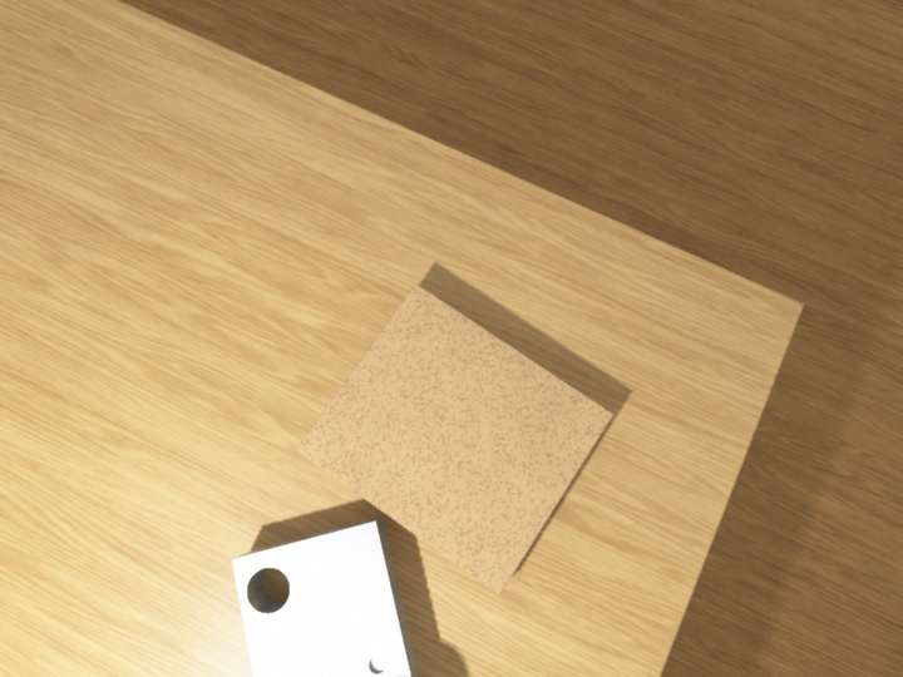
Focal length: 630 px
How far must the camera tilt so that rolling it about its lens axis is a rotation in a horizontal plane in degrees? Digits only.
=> 11
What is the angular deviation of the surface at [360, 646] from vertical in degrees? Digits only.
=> 90
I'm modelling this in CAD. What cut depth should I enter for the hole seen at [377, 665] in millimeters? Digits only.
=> 6
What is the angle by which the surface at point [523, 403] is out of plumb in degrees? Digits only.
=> 90
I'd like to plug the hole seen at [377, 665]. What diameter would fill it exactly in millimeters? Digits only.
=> 14
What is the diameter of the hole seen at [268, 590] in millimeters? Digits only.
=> 34
